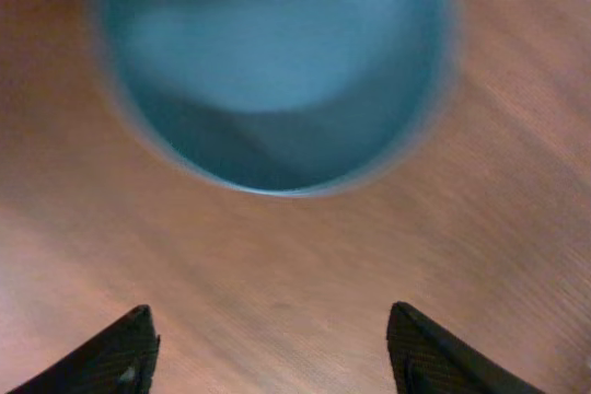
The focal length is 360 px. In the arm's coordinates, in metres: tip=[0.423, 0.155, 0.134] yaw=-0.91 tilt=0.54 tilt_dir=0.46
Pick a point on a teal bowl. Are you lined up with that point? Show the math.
Teal bowl: pixel (280, 92)
Going straight down, the gripper lands at: (248, 262)
Gap right in the image ≈ 0.021 m
Gap up in the image ≈ 0.118 m
Image right, in the arm's axes = (cos(yaw), sin(yaw)) = (cos(-0.91), sin(-0.91)) = (0.614, -0.790)
Image up, in the arm's axes = (-sin(yaw), cos(yaw)) = (0.790, 0.614)
Move = gap right · image right + gap up · image up = 0.021 · (0.614, -0.790) + 0.118 · (0.790, 0.614) = (0.106, 0.056) m
Goal = tip + move = (0.423, 0.155) + (0.106, 0.056) = (0.529, 0.211) m
Distance to move = √(0.106² + 0.056²) = 0.120 m
Lined up (within 0.02 m)? 0.120 ≥ 0.02, so no
